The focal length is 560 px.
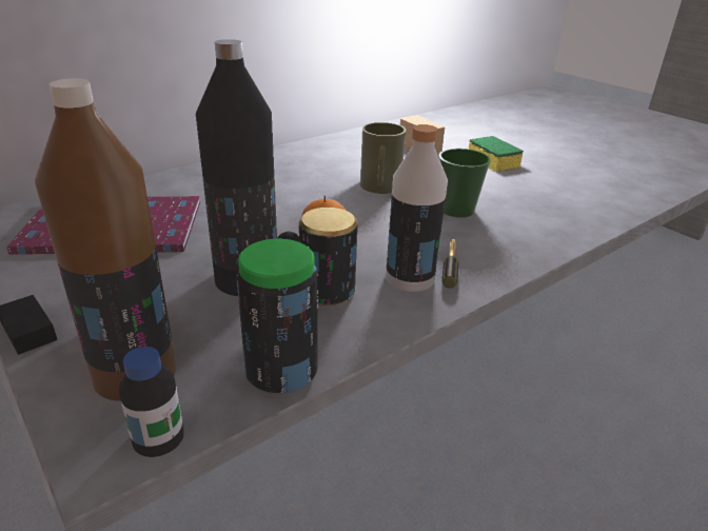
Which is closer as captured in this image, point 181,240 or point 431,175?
point 431,175

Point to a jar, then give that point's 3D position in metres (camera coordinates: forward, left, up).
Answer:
[278, 314], at (0.537, 0.072, -0.047)

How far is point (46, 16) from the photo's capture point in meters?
0.881

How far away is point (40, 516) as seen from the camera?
1286 mm

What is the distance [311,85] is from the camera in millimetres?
1243

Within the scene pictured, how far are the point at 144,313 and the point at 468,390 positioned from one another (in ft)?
4.268

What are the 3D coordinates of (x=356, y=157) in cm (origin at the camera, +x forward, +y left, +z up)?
(119.3, -0.5, 22.8)

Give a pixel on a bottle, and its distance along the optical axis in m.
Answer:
(235,162), 0.649 m

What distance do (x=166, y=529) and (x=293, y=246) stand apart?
1.002m

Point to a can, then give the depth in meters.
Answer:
(332, 252), 0.689 meters

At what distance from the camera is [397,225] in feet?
2.398

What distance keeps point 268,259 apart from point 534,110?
4.021 ft

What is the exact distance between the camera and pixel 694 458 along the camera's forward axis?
1.492 metres

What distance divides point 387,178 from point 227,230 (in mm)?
411

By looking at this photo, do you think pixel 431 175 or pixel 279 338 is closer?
pixel 279 338

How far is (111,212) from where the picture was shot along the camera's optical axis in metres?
0.478

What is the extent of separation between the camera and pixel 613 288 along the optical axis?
2183 mm

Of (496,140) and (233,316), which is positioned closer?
(233,316)

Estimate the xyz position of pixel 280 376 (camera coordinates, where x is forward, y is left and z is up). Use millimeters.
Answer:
(579, 75, -114)

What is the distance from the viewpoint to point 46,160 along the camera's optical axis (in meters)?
0.464
